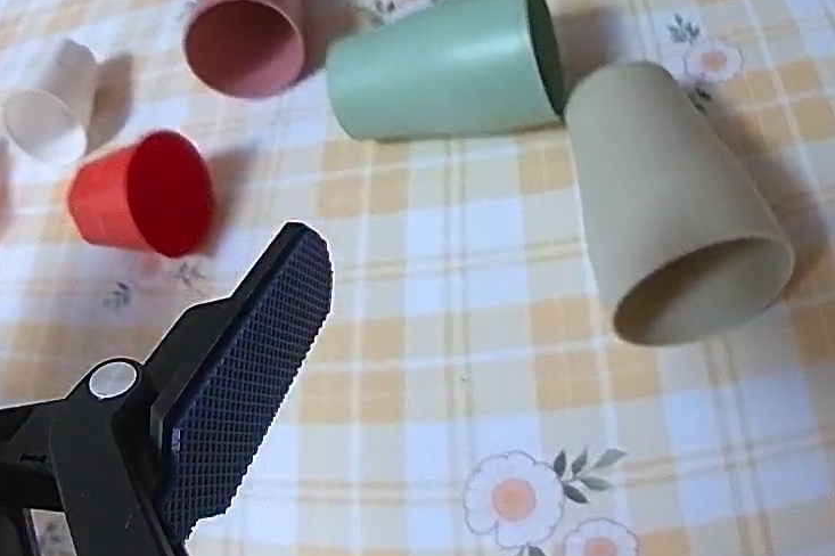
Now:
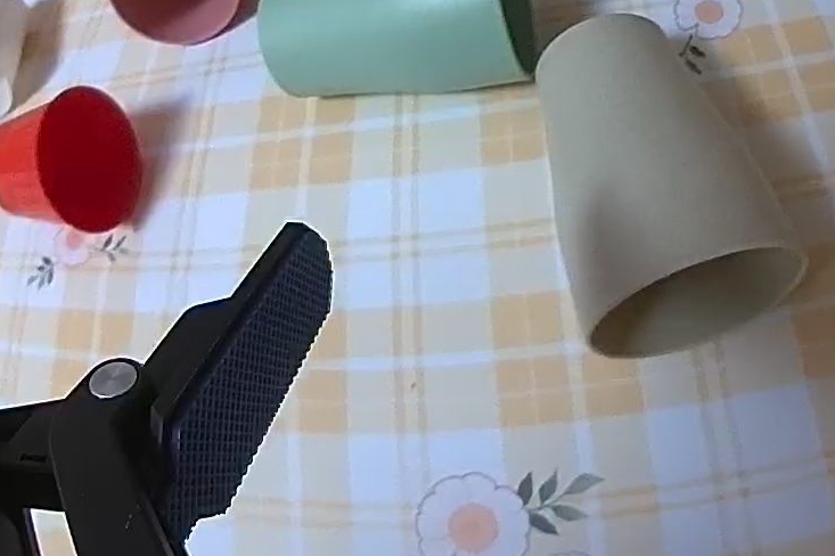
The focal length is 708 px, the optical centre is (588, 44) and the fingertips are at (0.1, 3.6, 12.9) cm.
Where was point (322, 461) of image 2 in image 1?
[380, 447]
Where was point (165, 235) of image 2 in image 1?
[237, 260]
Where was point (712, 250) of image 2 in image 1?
[708, 239]
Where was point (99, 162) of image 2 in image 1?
[179, 198]
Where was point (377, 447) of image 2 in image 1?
[430, 433]
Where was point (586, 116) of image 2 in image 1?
[605, 144]
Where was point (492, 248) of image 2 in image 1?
[531, 262]
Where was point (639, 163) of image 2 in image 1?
[650, 178]
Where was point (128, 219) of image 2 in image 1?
[202, 248]
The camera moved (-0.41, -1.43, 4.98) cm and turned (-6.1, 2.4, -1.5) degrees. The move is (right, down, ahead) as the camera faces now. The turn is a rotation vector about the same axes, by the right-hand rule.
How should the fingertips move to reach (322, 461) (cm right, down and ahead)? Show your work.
Same point in image 1: (380, 447)
Lens distortion: too large to triangulate
Depth by eye ~ 20.8 cm
Right of the camera ~ -9.5 cm
Down from the camera ~ 14.9 cm
Offset = (right, down, depth) - fingertips = (-9.5, 14.9, 20.8) - (0.1, 3.6, 12.9) = (-9.6, 11.3, 7.9) cm
Would closing now pinch that exact spot? no
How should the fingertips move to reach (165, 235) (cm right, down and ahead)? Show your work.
Same point in image 1: (237, 260)
Lens distortion: significant, but it mostly cancels in the depth
With the camera's turn undone = (237, 260) rotated by (6.1, -2.4, 1.5) degrees = (204, 174)
Disparity in y = 174 - 235 = -61 px
Pixels from centre = 174 - 44 = 130 px
Depth = (focal length * move down - pixels from centre * move ahead) / disparity = (708 * (-1.43) - 130 * 4.98) / (-61) = (-1012.44 - 647.4) / (-61) = -1659.84 / (-61) = 27.2 cm
Right of the camera ~ -19.2 cm
Down from the camera ~ 8.7 cm
Offset = (right, down, depth) - fingertips = (-19.2, 8.7, 27.2) - (0.1, 3.6, 12.9) = (-19.3, 5.1, 14.3) cm
Would closing now pinch that exact spot? no
